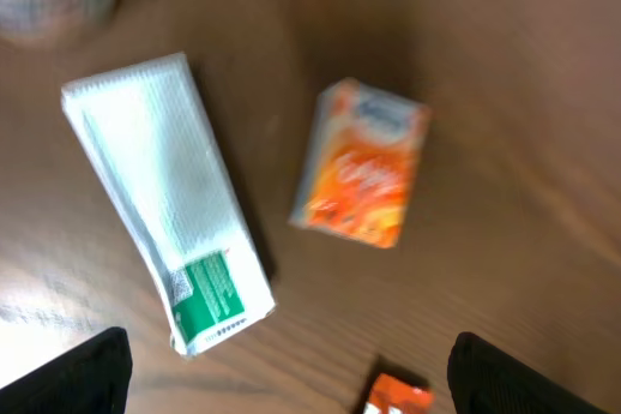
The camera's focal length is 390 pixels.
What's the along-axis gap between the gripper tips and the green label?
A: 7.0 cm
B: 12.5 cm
A
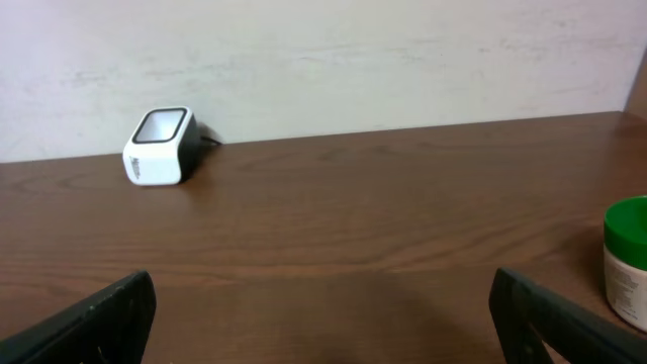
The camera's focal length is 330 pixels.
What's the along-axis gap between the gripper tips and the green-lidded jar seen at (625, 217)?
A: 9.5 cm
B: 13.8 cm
B
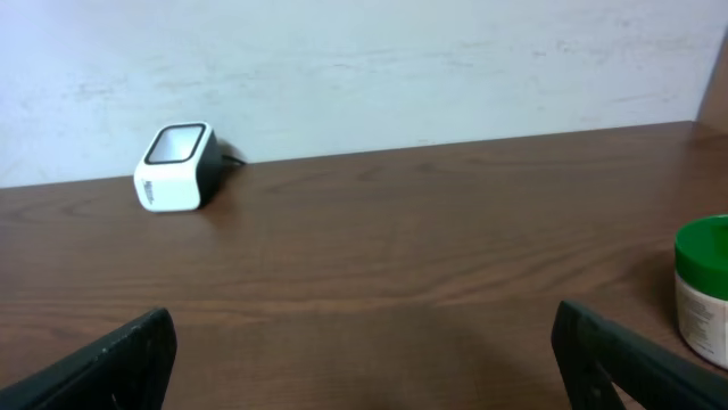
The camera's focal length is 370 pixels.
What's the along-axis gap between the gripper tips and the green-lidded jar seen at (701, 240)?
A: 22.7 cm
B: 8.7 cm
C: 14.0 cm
C
